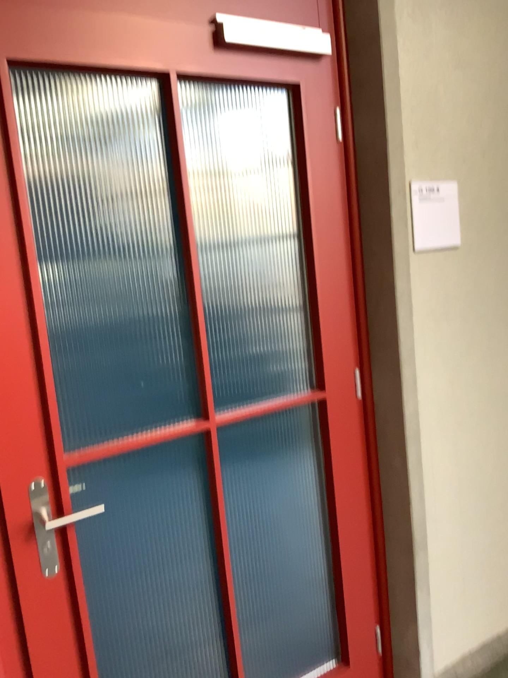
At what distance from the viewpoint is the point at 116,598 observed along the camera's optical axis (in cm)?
141

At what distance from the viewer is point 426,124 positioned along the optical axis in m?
1.78

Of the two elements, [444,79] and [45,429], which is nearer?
[45,429]

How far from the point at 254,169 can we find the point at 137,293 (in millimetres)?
653

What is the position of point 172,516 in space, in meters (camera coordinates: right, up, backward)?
(-0.22, -0.47, -1.50)

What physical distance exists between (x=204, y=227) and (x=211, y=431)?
536mm

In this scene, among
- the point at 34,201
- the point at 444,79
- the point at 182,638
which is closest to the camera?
the point at 34,201

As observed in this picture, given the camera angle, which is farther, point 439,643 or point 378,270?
point 439,643

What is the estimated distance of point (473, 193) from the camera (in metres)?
1.93

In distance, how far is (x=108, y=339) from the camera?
4.55 feet

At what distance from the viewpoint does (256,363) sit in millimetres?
1648

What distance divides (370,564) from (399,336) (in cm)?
76

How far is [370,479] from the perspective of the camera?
1878 mm

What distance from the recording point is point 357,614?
1832mm

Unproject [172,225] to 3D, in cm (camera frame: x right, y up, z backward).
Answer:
(-21, 28, -143)

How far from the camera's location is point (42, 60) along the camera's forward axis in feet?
4.06

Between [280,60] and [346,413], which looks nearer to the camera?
[280,60]

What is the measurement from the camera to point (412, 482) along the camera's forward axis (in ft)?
5.89

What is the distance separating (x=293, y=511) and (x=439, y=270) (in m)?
0.90

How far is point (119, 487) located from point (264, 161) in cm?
116

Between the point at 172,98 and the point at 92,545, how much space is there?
111 cm

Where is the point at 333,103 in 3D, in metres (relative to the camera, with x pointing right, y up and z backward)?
(0.23, 0.69, -1.69)

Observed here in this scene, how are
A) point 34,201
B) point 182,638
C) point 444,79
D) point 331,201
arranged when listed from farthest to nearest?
point 444,79
point 331,201
point 182,638
point 34,201
